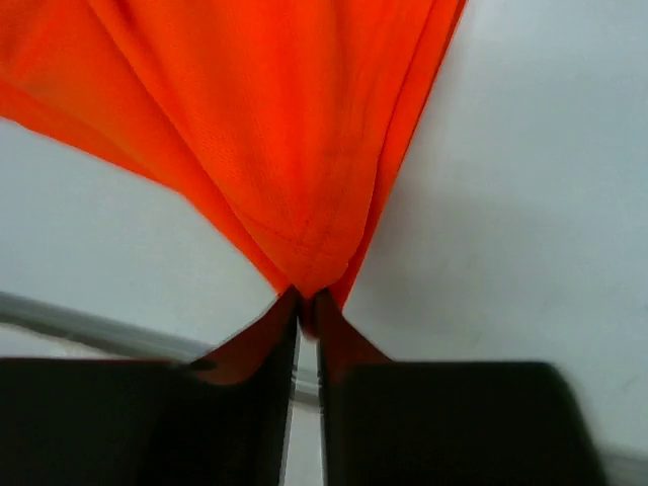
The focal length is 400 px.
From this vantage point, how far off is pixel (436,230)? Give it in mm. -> 227 mm
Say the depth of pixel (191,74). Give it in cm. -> 19.0 cm
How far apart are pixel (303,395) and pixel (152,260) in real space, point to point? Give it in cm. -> 14.6 cm
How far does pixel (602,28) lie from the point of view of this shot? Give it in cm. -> 17.8 cm
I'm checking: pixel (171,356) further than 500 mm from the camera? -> No
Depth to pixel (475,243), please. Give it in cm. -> 22.5 cm
